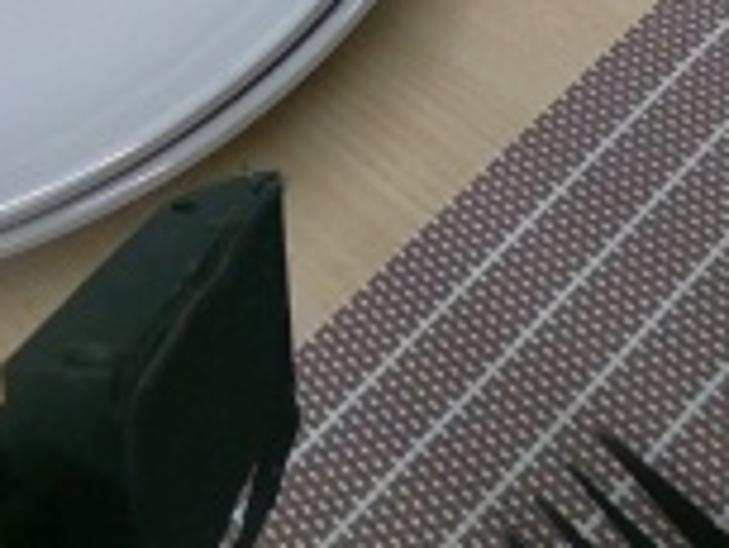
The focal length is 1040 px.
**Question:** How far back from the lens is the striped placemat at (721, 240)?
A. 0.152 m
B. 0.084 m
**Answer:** A. 0.152 m

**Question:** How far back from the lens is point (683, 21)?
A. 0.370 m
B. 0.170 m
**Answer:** B. 0.170 m

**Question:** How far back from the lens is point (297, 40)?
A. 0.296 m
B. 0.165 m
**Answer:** B. 0.165 m

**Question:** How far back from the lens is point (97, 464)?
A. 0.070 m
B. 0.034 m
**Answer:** A. 0.070 m

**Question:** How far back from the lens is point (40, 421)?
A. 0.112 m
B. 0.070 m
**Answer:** B. 0.070 m

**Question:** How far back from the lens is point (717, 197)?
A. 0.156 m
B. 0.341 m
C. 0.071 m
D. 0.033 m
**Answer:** A. 0.156 m

